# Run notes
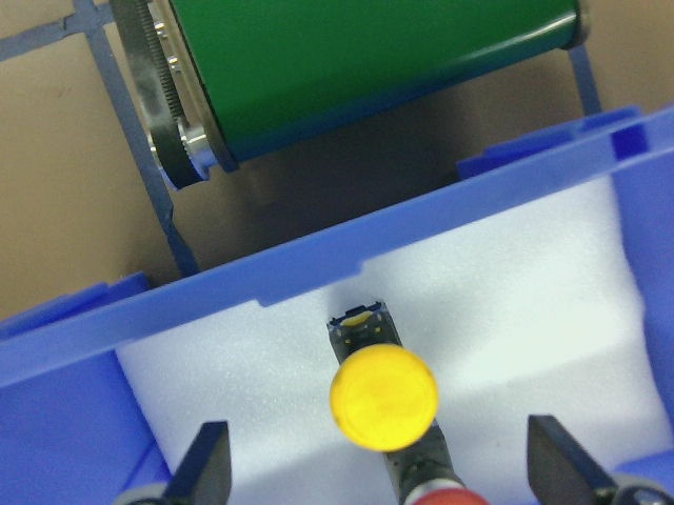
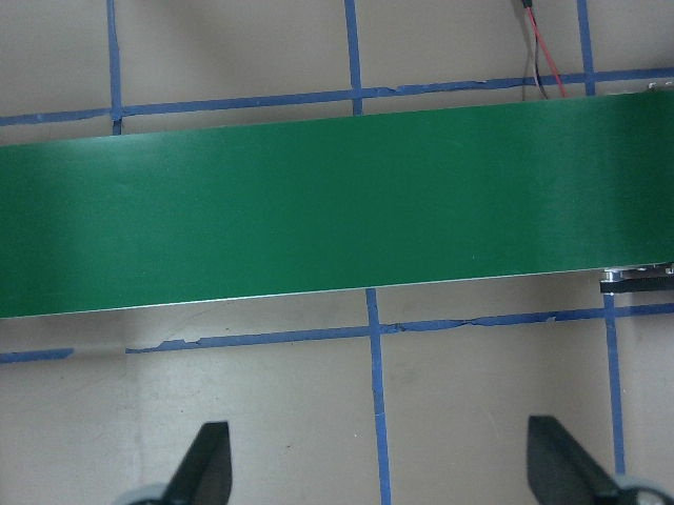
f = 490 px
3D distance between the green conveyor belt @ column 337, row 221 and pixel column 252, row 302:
5.3 inches
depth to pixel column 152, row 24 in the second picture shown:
19.3 inches
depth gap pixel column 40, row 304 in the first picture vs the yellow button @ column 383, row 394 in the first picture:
3.6 inches
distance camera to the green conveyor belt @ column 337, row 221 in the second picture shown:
16.4 inches
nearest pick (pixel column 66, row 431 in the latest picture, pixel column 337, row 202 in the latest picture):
pixel column 337, row 202 in the latest picture
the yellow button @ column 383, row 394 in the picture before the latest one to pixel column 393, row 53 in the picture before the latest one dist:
5.1 inches
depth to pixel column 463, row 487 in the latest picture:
19.1 inches
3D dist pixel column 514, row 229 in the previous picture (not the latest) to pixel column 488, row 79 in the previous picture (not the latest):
3.3 inches
